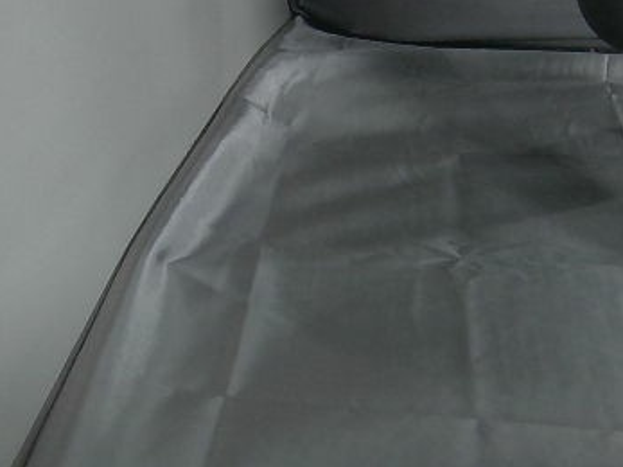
quick q: point (388, 24) under 200 centimeters from the cam? True or false?
true

Compute the depth of point (510, 466) in camera coordinates.
58 centimeters or so.

Is point (383, 79) or is point (433, 259) the farther one from the camera?
Point (383, 79) is more distant.

Point (239, 376) — depth?
Maybe 64 centimeters.

